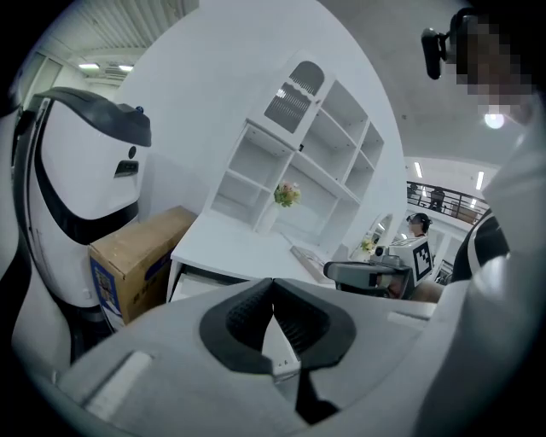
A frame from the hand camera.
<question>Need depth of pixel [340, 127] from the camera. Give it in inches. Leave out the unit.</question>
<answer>27.4</answer>
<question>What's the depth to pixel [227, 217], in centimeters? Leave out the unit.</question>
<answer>75.4</answer>
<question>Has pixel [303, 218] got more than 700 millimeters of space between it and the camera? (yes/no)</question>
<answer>Yes.</answer>
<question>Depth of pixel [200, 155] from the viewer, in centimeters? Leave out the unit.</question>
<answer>73.5</answer>
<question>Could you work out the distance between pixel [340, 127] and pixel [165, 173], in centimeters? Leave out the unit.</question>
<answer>121.4</answer>
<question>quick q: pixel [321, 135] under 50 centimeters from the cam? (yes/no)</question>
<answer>No.</answer>
